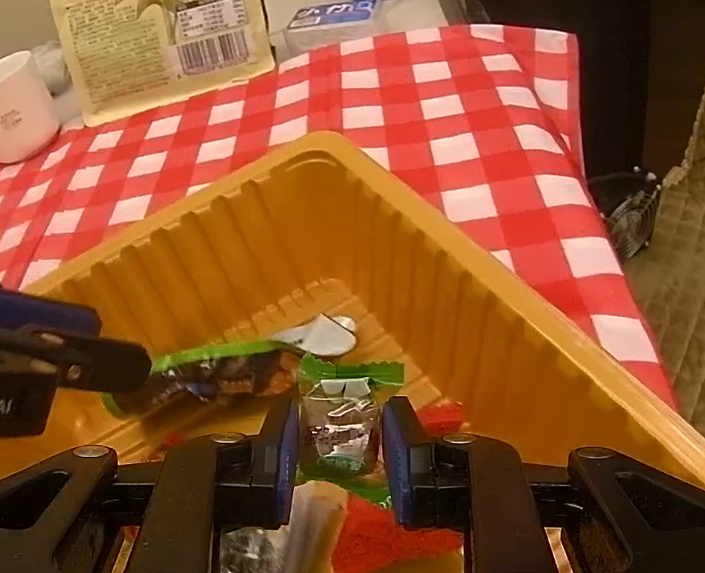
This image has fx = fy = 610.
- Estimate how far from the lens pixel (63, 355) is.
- About 174 mm.
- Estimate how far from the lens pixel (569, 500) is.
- About 87 mm.
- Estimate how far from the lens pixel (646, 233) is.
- About 700 mm.
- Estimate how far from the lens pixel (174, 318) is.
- About 296 mm.
